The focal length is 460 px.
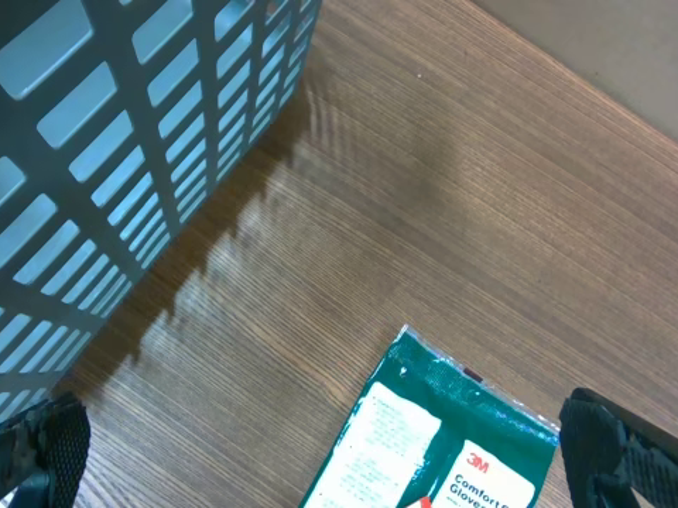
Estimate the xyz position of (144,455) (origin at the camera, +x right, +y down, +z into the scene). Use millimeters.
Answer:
(-124, 128, 287)

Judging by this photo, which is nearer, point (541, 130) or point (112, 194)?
point (112, 194)

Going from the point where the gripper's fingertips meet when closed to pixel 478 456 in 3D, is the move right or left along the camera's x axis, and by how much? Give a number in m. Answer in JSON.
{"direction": "right", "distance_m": 0.095}

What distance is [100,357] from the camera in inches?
11.84

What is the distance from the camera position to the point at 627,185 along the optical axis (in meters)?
0.411

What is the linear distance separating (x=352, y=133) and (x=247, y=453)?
257mm

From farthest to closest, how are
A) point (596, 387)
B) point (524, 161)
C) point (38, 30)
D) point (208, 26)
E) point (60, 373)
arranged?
point (524, 161) > point (596, 387) > point (60, 373) > point (208, 26) > point (38, 30)

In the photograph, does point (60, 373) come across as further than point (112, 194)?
Yes

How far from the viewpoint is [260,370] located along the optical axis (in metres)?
0.314

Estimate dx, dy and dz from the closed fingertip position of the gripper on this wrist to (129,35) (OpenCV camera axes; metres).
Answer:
(-0.057, -0.096, 0.033)

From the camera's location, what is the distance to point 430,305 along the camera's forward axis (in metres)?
0.347

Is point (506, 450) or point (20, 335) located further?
point (506, 450)

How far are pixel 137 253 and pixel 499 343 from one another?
259 mm

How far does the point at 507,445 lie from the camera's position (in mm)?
311

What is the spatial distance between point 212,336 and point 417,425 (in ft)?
0.496

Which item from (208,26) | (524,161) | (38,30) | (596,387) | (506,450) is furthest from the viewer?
(524,161)

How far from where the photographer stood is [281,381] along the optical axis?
314 mm

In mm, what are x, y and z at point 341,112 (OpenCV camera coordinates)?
(1, -120, 388)

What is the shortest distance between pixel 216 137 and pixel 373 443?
21.2 cm

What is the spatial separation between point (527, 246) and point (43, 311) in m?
0.336

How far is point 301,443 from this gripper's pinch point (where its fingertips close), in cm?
22.9

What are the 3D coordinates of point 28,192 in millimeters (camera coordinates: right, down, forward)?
(-89, -18, 128)

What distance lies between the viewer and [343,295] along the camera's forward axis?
339 millimetres

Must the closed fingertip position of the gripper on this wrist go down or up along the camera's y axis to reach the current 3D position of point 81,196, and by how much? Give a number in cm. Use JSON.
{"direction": "up", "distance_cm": 5.4}

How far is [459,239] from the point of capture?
0.368 metres

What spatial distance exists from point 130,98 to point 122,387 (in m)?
0.218

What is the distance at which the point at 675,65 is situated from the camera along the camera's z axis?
1.276 ft
